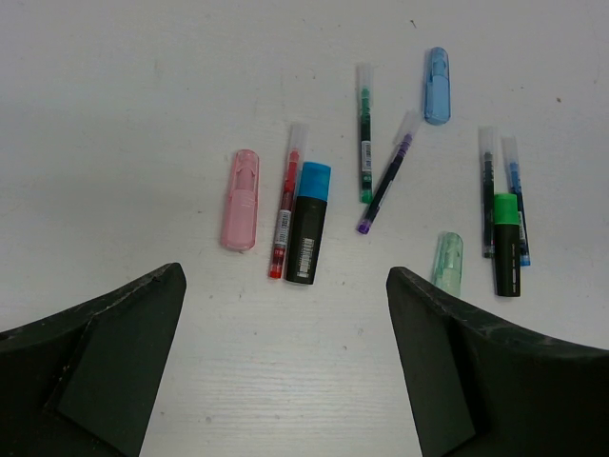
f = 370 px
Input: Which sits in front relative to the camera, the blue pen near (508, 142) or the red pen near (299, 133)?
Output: red pen
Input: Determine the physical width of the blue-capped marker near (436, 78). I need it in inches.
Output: 1.0
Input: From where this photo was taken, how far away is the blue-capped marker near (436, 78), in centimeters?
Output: 38.2
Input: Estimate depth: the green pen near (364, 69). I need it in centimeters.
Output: 37.2
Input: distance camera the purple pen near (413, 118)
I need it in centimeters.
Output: 38.0
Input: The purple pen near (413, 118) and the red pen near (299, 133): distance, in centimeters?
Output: 12.6
